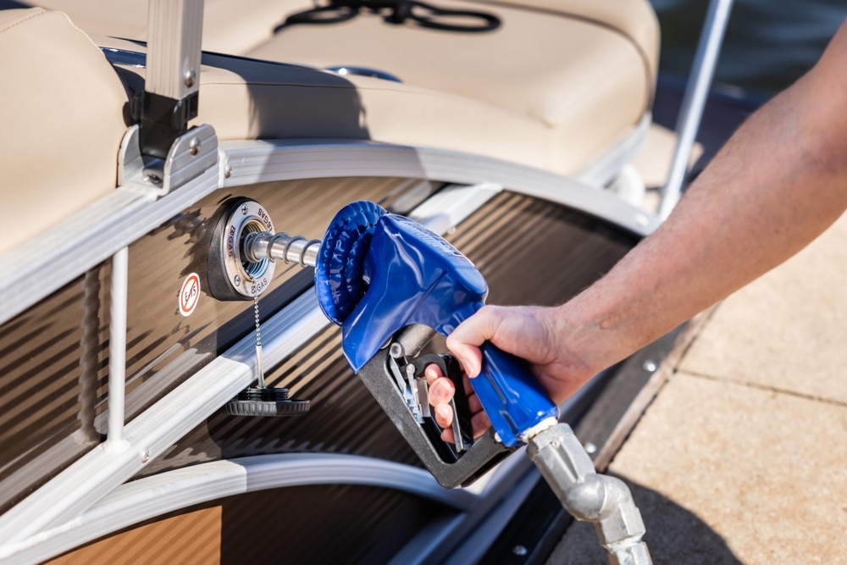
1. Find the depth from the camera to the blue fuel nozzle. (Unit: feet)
4.7 ft
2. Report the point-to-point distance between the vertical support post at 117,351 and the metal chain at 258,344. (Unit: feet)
0.7 ft
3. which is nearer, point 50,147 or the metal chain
point 50,147
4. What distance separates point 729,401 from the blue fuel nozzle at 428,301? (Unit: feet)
3.3 ft
